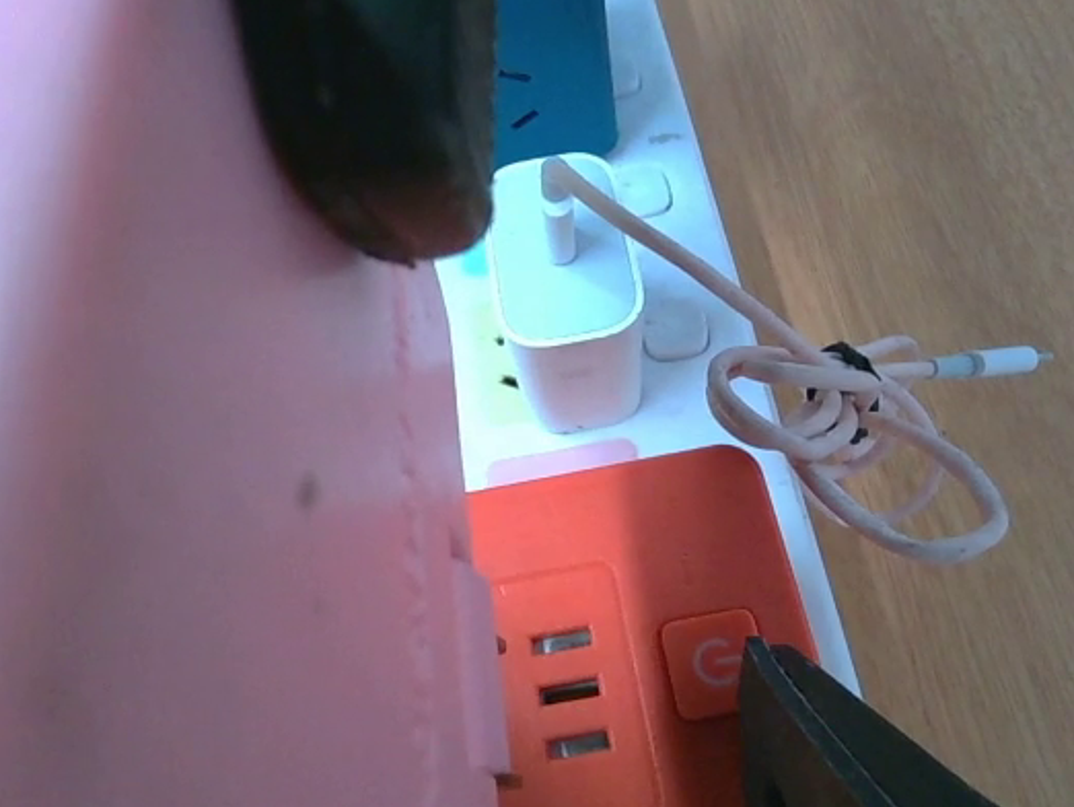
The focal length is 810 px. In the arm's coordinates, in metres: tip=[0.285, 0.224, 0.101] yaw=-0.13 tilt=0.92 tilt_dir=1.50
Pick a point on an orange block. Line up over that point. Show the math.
Orange block: at (601, 618)
Spot straight below the gripper: (542, 699)
Offset right in the image ≈ 0.008 m
Offset up in the image ≈ 0.009 m
Image right, in the arm's axes = (cos(yaw), sin(yaw)) = (cos(-0.13), sin(-0.13)) = (0.992, -0.130)
Image up, in the arm's axes = (-sin(yaw), cos(yaw)) = (0.130, 0.992)
Move = offset right × image right + offset up × image up = 0.008 × (0.992, -0.130) + 0.009 × (0.130, 0.992) = (0.009, 0.008) m
Goal = tip + move = (0.285, 0.224) + (0.009, 0.008) = (0.294, 0.232) m
Distance to move = √(0.009² + 0.008²) = 0.012 m
Lined up before the move (within 0.02 m)? 0.012 < 0.02, so yes
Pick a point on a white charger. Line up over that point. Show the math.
White charger: at (570, 320)
Spot straight below the gripper: (542, 699)
Offset right in the image ≈ 0.004 m
Offset up in the image ≈ 0.067 m
Image right, in the arm's axes = (cos(yaw), sin(yaw)) = (cos(-0.13), sin(-0.13)) = (0.992, -0.130)
Image up, in the arm's axes = (-sin(yaw), cos(yaw)) = (0.130, 0.992)
Move = offset right × image right + offset up × image up = 0.004 × (0.992, -0.130) + 0.067 × (0.130, 0.992) = (0.013, 0.066) m
Goal = tip + move = (0.285, 0.224) + (0.013, 0.066) = (0.298, 0.290) m
Distance to move = √(0.013² + 0.066²) = 0.067 m
Lined up before the move (within 0.02 m)? 0.067 ≥ 0.02, so no
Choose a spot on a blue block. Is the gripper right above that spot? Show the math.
Blue block: at (550, 1)
Spot straight below the gripper: (542, 699)
Offset right in the image ≈ 0.001 m
Offset up in the image ≈ 0.140 m
Image right, in the arm's axes = (cos(yaw), sin(yaw)) = (cos(-0.13), sin(-0.13)) = (0.992, -0.130)
Image up, in the arm's axes = (-sin(yaw), cos(yaw)) = (0.130, 0.992)
Move = offset right × image right + offset up × image up = 0.001 × (0.992, -0.130) + 0.140 × (0.130, 0.992) = (0.019, 0.139) m
Goal = tip + move = (0.285, 0.224) + (0.019, 0.139) = (0.304, 0.363) m
Distance to move = √(0.019² + 0.139²) = 0.140 m
Lined up (within 0.02 m)? 0.140 ≥ 0.02, so no
